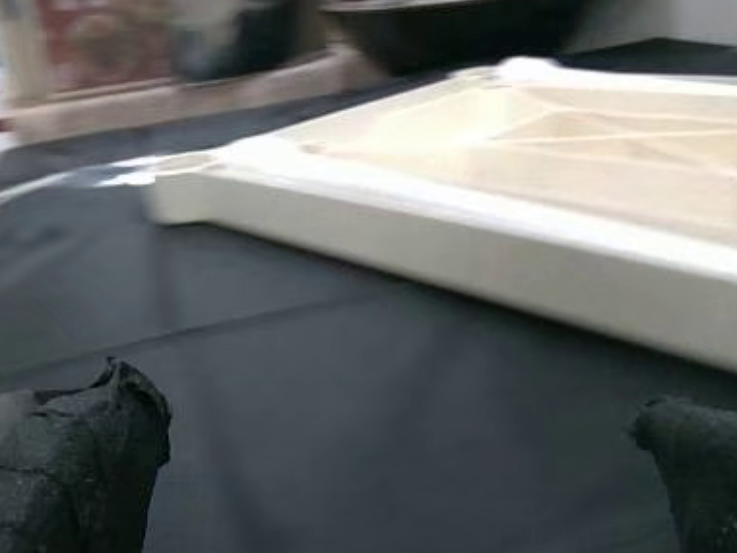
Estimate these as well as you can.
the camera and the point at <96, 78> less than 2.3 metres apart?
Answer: yes
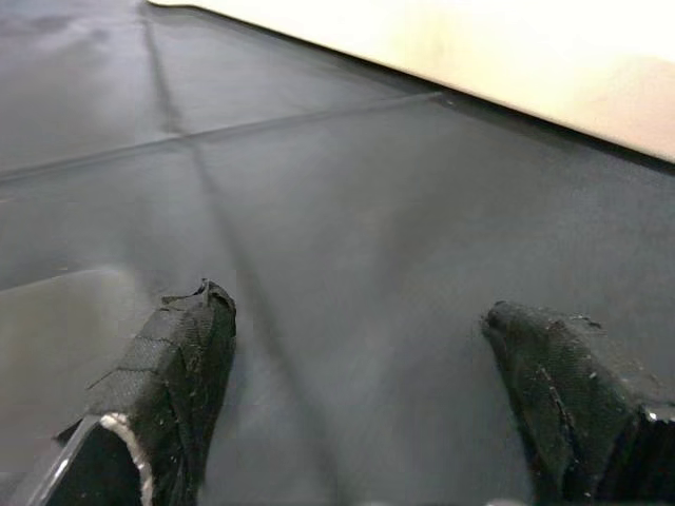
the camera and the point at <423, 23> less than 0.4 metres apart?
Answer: yes
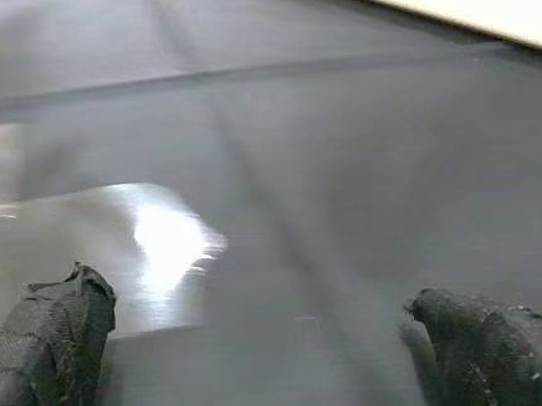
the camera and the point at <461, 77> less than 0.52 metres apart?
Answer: yes
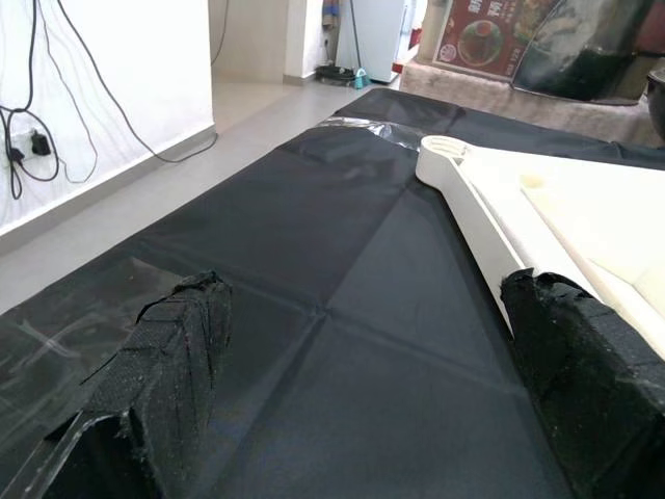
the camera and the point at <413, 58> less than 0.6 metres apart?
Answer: no
